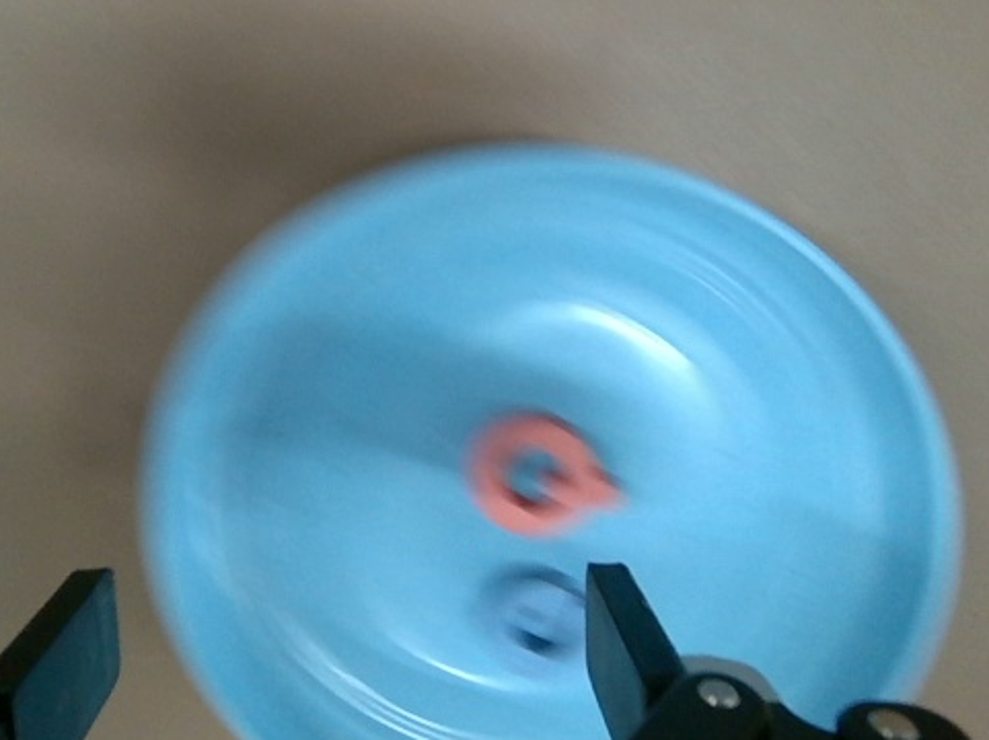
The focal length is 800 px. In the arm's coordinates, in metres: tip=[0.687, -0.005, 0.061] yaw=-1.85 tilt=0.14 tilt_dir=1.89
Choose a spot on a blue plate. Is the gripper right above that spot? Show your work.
Blue plate: at (360, 391)
Spot straight below the gripper: (384, 471)
Error right in the image ≈ -0.007 m
Error up in the image ≈ 0.023 m
Image right, in the arm's axes = (cos(yaw), sin(yaw)) = (cos(-1.85), sin(-1.85)) = (-0.276, -0.961)
Image up, in the arm's axes = (-sin(yaw), cos(yaw)) = (0.961, -0.276)
Move = error right * image right + error up * image up = -0.007 * (-0.276, -0.961) + 0.023 * (0.961, -0.276) = (0.024, 0.000) m
Target = tip + move = (0.687, -0.005) + (0.024, 0.000) = (0.711, -0.005) m
Distance to move = sqrt(0.024^2 + 0.000^2) = 0.024 m
Lined up (within 0.02 m)? 0.024 >= 0.02, so no
